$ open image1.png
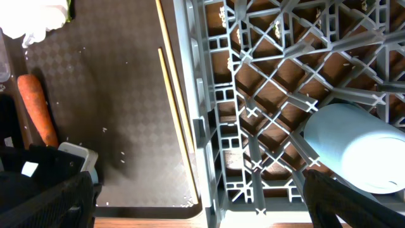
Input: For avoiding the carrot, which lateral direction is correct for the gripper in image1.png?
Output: right
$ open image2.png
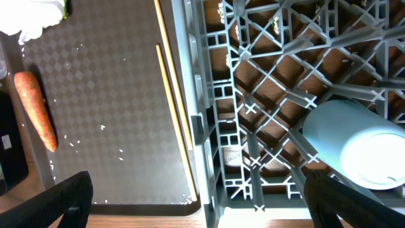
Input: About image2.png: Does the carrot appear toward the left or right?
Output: left
